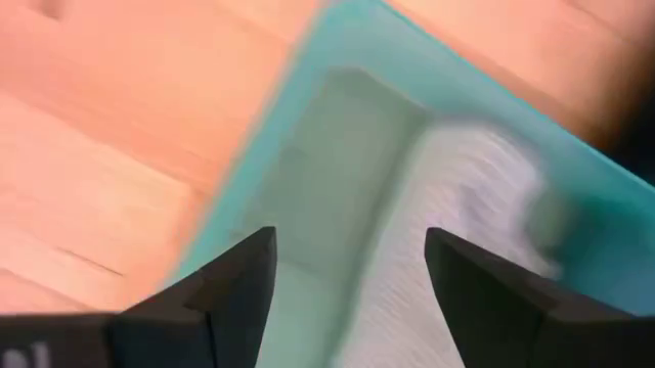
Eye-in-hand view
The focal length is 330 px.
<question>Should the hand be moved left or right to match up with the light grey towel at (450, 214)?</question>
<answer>right</answer>
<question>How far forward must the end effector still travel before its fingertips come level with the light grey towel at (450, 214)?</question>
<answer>6.9 cm</answer>
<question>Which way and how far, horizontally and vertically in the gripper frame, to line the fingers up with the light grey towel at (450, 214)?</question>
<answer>5.7 cm to the right, 2.3 cm down</answer>
